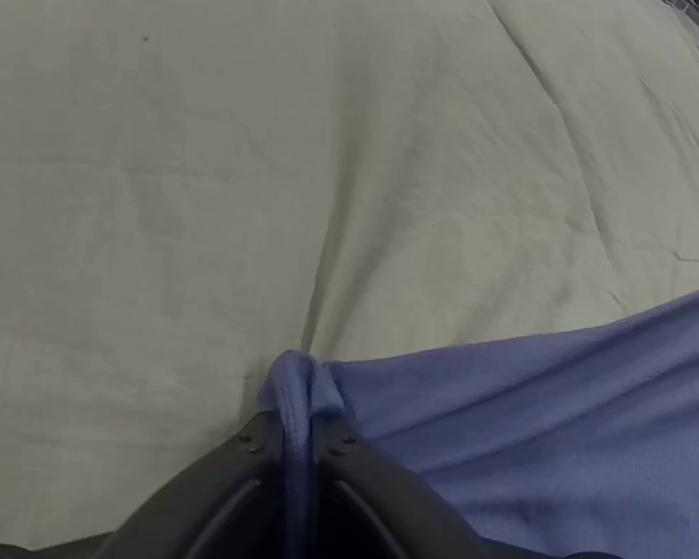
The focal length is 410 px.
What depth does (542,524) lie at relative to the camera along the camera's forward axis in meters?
0.138

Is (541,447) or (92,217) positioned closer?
(92,217)

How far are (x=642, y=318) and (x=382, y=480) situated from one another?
5.79 inches

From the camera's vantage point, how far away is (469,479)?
14.1 centimetres

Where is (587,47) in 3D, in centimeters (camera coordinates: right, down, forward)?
(20.3, -18.3, 27.2)

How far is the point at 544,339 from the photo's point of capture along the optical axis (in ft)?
0.492

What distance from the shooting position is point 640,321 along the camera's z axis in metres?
0.161

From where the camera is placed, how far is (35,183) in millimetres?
105

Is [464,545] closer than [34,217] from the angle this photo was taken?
Yes

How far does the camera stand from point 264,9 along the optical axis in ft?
0.566

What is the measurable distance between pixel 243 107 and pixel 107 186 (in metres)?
0.058

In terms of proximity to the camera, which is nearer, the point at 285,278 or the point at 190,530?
the point at 190,530

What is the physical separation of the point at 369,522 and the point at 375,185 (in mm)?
103

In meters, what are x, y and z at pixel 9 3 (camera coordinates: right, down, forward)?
(-0.182, -0.148, 0.137)

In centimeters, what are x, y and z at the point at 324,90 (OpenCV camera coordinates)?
(-0.9, -7.5, 15.3)

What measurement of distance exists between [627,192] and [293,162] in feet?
0.585

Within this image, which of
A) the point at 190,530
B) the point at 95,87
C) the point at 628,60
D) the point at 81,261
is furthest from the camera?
the point at 628,60

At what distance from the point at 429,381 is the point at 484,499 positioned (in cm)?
5.4

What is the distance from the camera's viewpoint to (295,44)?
164 mm

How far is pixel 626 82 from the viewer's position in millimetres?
266

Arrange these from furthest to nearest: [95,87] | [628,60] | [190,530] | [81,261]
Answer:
[628,60], [95,87], [81,261], [190,530]

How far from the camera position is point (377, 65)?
0.560ft

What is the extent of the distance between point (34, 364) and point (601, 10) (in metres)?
0.578
